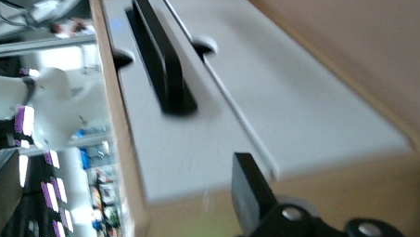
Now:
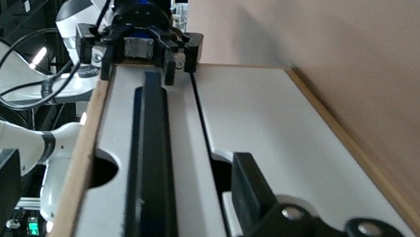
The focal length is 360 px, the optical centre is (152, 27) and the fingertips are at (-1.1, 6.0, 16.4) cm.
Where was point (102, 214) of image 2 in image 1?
[135, 88]
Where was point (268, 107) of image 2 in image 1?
[220, 7]
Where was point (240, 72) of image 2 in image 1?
out of view
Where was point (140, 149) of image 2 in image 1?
[150, 34]
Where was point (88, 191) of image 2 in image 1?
[120, 75]
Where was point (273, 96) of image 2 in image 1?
[222, 0]
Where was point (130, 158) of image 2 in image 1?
[139, 49]
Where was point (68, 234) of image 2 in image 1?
[119, 98]
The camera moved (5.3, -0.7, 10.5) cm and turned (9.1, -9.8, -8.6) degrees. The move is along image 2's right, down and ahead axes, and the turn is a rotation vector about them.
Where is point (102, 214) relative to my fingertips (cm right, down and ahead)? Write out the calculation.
In image 1: (135, 88)
Lens distortion: small
Corrected for the turn = (135, 88) rotated by (-9.1, 9.8, 8.6) degrees = (183, 151)
Disparity in x = 183 − 102 = 81 px
Pixels from centre = 183 − 152 = 31 px
Depth = (focal length × move right − pixels from centre × move ahead) ÷ disparity = (360 × 5.3 − 31 × 10.5) ÷ 81 = (1908 − 325.5) ÷ 81 = 1582.5 ÷ 81 = 19.5 cm
Right of the camera = (x − centre x) × depth ÷ focal length = (102 − 152) × 19.5 ÷ 360 = -2.7 cm
Down from the camera = (y − centre y) × depth ÷ focal length = (214 − 27) × 19.5 ÷ 360 = 10.1 cm
Offset = (right, down, depth) − fingertips = (-2.7, 10.1, 19.5) − (-1.1, 6.0, 16.4) = (-1.6, 4.1, 3.1) cm
Between the fingers? no
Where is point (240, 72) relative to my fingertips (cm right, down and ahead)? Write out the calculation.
In image 1: out of view, so can't triangulate
Depth by eye ≈ 36.7 cm
Right of the camera = (x − centre x) × depth ÷ focal length = (240 − 152) × 36.7 ÷ 360 = 9.0 cm
Down from the camera = (y − centre y) × depth ÷ focal length = (72 − 27) × 36.7 ÷ 360 = 4.6 cm
Offset = (right, down, depth) − fingertips = (9.0, 4.6, 36.7) − (-1.1, 6.0, 16.4) = (10.1, -1.4, 20.3) cm
Between the fingers? no
